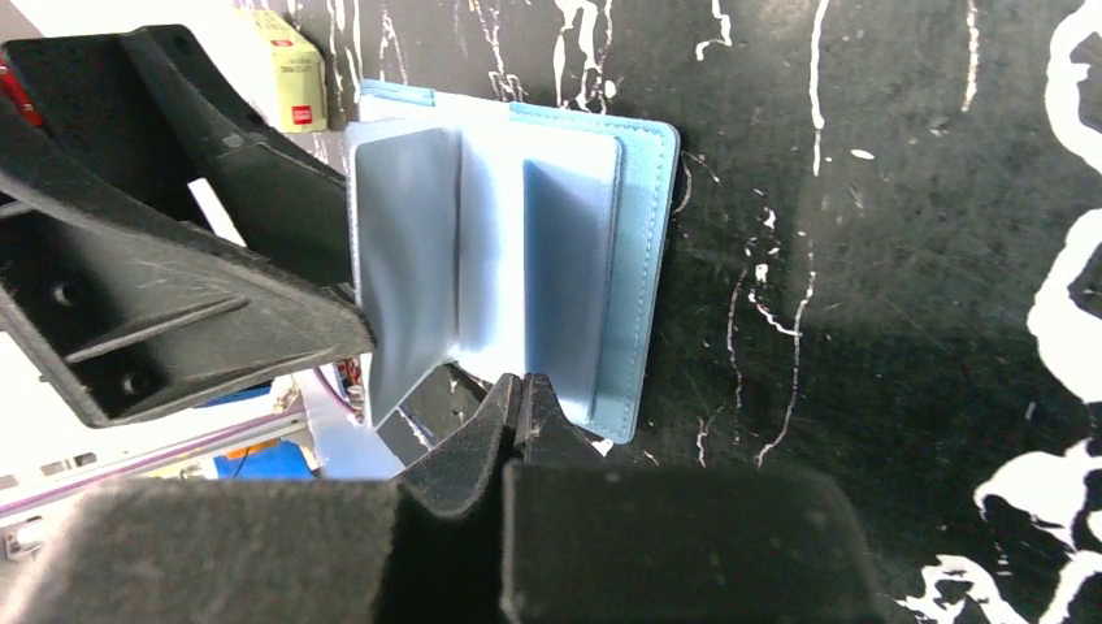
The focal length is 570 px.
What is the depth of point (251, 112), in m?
0.202
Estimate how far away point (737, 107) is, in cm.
13.7
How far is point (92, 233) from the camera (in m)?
0.143
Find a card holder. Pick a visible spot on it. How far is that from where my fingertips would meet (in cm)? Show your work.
Where the fingertips would meet: pixel (522, 384), depth ≈ 14.9 cm
Card holder: pixel (511, 194), depth ≈ 17.8 cm
Ahead = object depth − fingertip depth = 17.8 − 14.9 = 2.9 cm
Right of the fingertips ≈ -0.5 cm
Down from the fingertips ≈ -5.7 cm
Total distance = √(ahead² + right² + down²) = √(2.9² + (-0.5)² + (-5.7)²) = 6.4 cm
